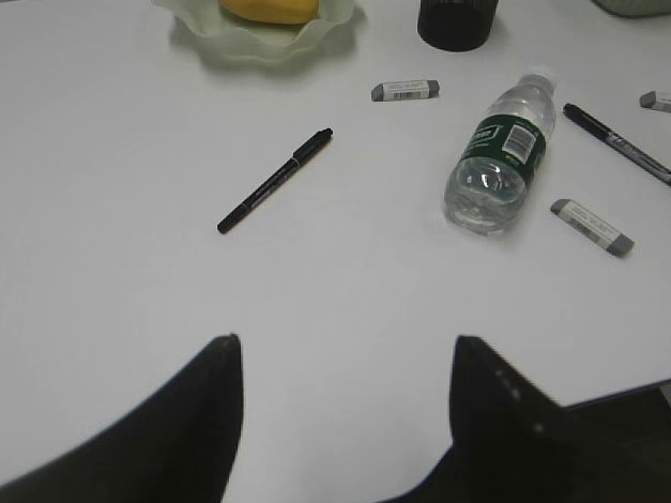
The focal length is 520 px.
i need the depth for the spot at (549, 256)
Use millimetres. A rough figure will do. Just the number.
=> 414
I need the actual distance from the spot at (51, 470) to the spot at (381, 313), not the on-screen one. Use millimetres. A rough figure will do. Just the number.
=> 323
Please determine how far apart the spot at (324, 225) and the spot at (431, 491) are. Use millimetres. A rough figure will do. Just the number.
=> 206
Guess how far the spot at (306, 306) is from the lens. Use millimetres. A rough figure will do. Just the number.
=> 387
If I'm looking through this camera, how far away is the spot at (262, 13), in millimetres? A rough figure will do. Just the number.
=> 547
